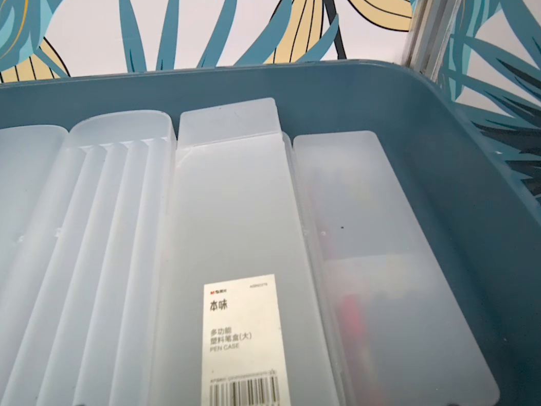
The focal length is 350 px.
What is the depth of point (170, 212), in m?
0.20
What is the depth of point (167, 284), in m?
0.17
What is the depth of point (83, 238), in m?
0.19
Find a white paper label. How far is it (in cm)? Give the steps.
Pixel: (245, 376)
Edges: (203, 355), (283, 345)
Apparent size = sqrt((283 - 203)^2 + (355 - 345)^2) = 81 px
True size ≈ 3.2 cm
Distance from the camera = focal length * true size / apparent size = 350 * 3.2 / 81 = 13.8 cm
